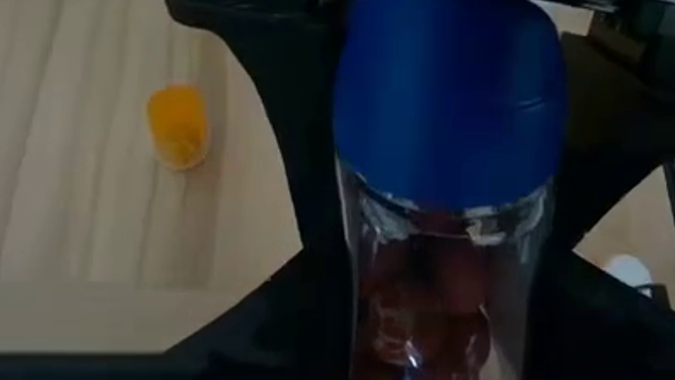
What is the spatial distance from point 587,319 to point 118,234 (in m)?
0.413

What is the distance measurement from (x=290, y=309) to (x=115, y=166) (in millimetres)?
415

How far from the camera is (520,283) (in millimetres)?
85

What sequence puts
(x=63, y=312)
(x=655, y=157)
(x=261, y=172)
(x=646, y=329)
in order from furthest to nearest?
(x=261, y=172) > (x=63, y=312) > (x=655, y=157) > (x=646, y=329)

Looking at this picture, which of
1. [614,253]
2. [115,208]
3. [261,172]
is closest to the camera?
[115,208]

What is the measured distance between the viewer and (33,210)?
16.72 inches

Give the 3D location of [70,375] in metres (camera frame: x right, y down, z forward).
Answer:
(-0.016, 0.011, 0.036)

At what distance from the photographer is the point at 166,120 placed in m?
0.399

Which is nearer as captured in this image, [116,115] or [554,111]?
[554,111]

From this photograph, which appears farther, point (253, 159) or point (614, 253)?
point (614, 253)

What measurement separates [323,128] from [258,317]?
0.044m

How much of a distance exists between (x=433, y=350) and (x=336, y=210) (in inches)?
1.60

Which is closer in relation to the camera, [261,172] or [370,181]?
[370,181]

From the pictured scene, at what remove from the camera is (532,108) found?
0.078 meters

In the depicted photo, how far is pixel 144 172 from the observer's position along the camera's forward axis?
0.451m

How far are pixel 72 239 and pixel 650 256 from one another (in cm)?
52.0

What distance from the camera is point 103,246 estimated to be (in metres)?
0.427

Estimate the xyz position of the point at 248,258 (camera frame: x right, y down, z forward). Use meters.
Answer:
(-0.069, 0.053, 0.447)

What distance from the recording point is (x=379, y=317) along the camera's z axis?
0.085 meters

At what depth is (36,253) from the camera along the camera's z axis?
0.416 metres

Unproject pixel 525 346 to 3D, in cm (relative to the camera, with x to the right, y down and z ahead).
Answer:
(3.0, 2.5, 8.8)

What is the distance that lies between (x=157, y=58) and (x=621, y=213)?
1.538 ft

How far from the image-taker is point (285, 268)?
0.084m
